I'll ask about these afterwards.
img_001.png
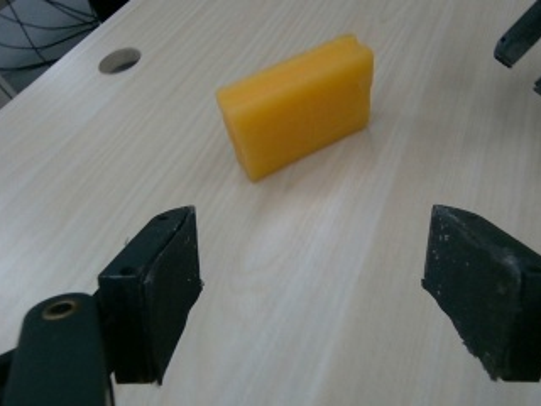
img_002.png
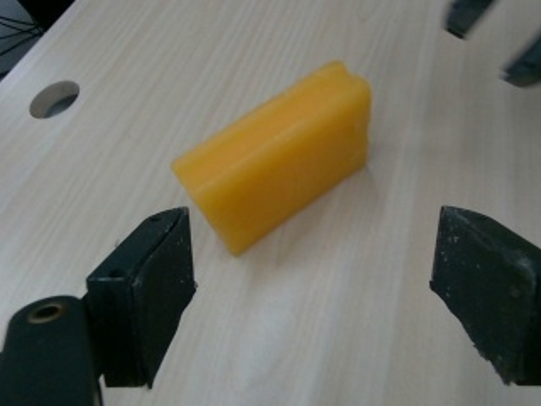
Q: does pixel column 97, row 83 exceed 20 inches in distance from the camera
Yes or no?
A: no
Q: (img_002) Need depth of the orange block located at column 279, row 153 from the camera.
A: about 7.2 inches
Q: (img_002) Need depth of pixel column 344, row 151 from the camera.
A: about 8.4 inches
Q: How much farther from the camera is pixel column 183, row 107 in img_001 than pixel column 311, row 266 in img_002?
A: 5.4 inches
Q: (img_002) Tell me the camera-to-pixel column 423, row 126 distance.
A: about 10.1 inches
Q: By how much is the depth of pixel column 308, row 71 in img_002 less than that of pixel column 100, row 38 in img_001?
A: 5.9 inches
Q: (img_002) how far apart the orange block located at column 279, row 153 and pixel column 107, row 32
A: about 12.8 inches
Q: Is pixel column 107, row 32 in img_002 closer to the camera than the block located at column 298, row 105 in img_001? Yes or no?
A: no
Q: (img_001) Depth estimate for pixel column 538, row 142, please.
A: about 10.5 inches
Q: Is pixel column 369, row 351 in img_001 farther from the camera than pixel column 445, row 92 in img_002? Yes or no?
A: no
